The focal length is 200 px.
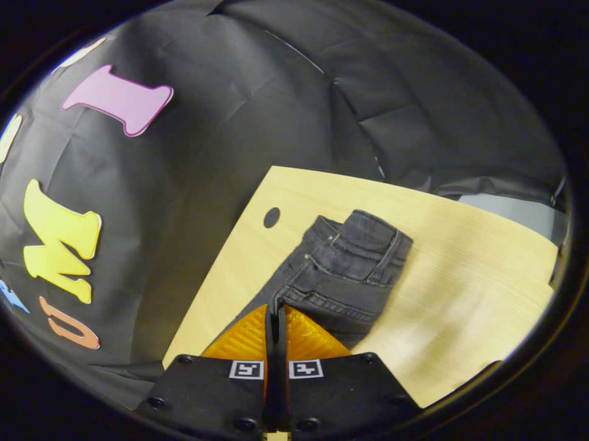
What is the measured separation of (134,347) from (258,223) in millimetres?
637

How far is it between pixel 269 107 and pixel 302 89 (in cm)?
14.5

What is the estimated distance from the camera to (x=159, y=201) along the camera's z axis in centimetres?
34.1

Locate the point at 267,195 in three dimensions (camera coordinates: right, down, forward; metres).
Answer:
(-0.066, -0.073, 0.487)

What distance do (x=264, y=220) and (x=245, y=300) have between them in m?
0.21

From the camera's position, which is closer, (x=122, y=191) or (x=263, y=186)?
(x=122, y=191)

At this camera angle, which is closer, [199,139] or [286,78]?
[199,139]

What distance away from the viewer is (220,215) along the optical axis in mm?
449

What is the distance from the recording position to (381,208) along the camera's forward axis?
0.27 meters

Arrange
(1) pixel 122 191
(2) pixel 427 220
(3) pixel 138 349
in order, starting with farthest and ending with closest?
1. (3) pixel 138 349
2. (1) pixel 122 191
3. (2) pixel 427 220

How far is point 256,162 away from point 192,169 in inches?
6.27

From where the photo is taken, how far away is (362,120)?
0.63 metres

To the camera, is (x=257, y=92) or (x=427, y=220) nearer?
(x=427, y=220)

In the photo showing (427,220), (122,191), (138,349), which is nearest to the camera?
(427,220)

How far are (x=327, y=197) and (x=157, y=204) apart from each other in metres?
0.35

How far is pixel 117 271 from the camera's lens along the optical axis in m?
0.30

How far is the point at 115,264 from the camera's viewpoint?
0.976 ft

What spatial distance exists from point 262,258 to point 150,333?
47.2cm

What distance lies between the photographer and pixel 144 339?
0.37 m

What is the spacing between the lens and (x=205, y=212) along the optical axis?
0.42 metres

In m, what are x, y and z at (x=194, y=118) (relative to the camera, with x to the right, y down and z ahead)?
(-0.211, -0.257, 0.337)

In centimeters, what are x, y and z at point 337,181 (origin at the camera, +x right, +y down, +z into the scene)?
(8.1, -8.2, 35.8)

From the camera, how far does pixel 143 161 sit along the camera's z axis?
0.970ft
